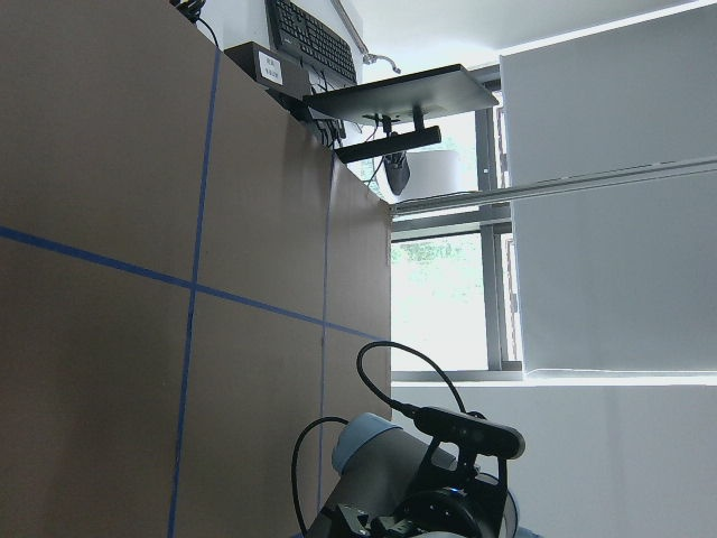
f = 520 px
<question>Measure the straight-line distance from the spot at pixel (508, 454) to the spot at pixel (559, 516).
a) 4.44 metres b) 9.57 metres c) 2.06 metres</question>
<answer>c</answer>
<question>Measure the straight-line distance from the spot at pixel (560, 239) to the spot at pixel (660, 274).
a) 0.66 metres b) 0.41 metres c) 1.05 metres d) 0.26 metres</question>
<answer>b</answer>
<question>Measure the straight-line distance from the spot at pixel (708, 167) to the spot at pixel (569, 389).
a) 1.23 metres b) 0.53 metres c) 0.81 metres</question>
<answer>a</answer>
<question>What's the camera depth reading for the spot at pixel (569, 389)?
a) 2.19 metres b) 1.34 metres c) 0.82 metres d) 0.50 metres</question>
<answer>a</answer>
